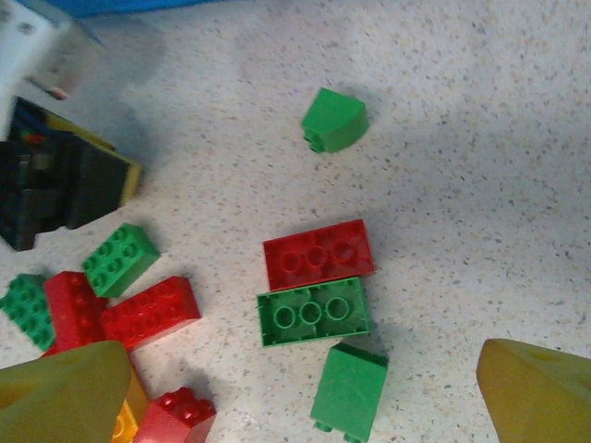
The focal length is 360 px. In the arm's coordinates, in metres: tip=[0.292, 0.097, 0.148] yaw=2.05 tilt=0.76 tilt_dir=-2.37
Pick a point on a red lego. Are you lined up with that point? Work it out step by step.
Red lego: pixel (331, 253)
Going straight down, the gripper lands at: (361, 337)
Offset right in the image ≈ -0.014 m
Offset up in the image ≈ 0.049 m
Image right, in the arm's axes = (cos(yaw), sin(yaw)) = (cos(2.05), sin(2.05)) = (-0.461, 0.887)
Image up, in the arm's axes = (-sin(yaw), cos(yaw)) = (-0.887, -0.461)
Move = offset right × image right + offset up × image up = -0.014 × (-0.461, 0.887) + 0.049 × (-0.887, -0.461) = (-0.037, -0.035) m
Target = tip + move = (0.292, 0.097) + (-0.037, -0.035) = (0.255, 0.062) m
Distance to move = √((-0.037)² + (-0.035)²) = 0.051 m
Lined up (within 0.02 m)? 0.051 ≥ 0.02, so no
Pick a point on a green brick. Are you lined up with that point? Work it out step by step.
Green brick: pixel (329, 309)
Going straight down, the gripper lands at: (361, 337)
Offset right in the image ≈ -0.016 m
Offset up in the image ≈ 0.016 m
Image right, in the arm's axes = (cos(yaw), sin(yaw)) = (cos(2.05), sin(2.05)) = (-0.461, 0.887)
Image up, in the arm's axes = (-sin(yaw), cos(yaw)) = (-0.887, -0.461)
Move = offset right × image right + offset up × image up = -0.016 × (-0.461, 0.887) + 0.016 × (-0.887, -0.461) = (-0.007, -0.022) m
Target = tip + move = (0.292, 0.097) + (-0.007, -0.022) = (0.285, 0.075) m
Distance to move = √((-0.007)² + (-0.022)²) = 0.023 m
Lined up (within 0.02 m)? 0.023 ≥ 0.02, so no
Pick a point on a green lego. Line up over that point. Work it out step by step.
Green lego: pixel (354, 374)
Going straight down, the gripper lands at: (361, 337)
Offset right in the image ≈ -0.001 m
Offset up in the image ≈ -0.017 m
Image right, in the arm's axes = (cos(yaw), sin(yaw)) = (cos(2.05), sin(2.05)) = (-0.461, 0.887)
Image up, in the arm's axes = (-sin(yaw), cos(yaw)) = (-0.887, -0.461)
Move = offset right × image right + offset up × image up = -0.001 × (-0.461, 0.887) + (-0.017) × (-0.887, -0.461) = (0.016, 0.007) m
Target = tip + move = (0.292, 0.097) + (0.016, 0.007) = (0.308, 0.104) m
Distance to move = √(0.016² + 0.007²) = 0.017 m
Lined up to begin with (within 0.02 m)? 0.017 < 0.02, so yes
